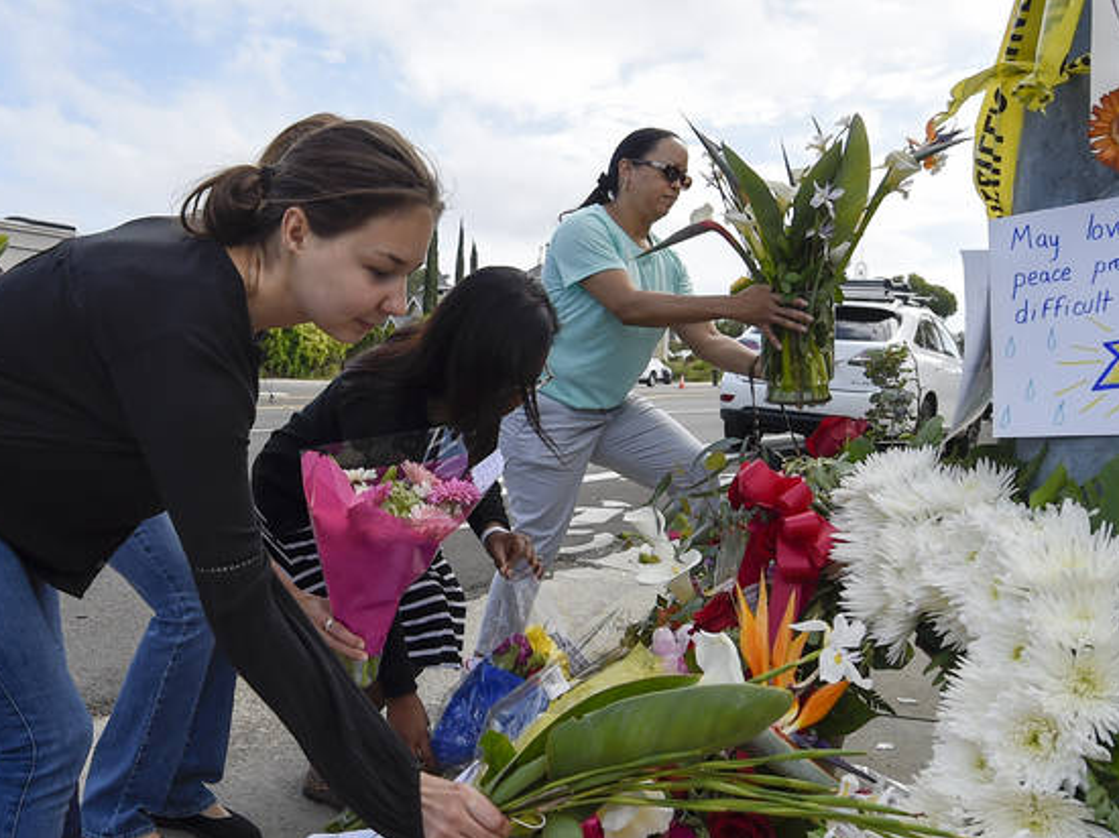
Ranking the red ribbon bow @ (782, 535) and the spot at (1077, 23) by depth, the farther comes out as the red ribbon bow @ (782, 535).
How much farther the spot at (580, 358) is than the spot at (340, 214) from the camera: 1.5 metres.
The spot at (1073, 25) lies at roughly 1.2 metres from the camera.
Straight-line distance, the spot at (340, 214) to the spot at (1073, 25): 0.7 metres.
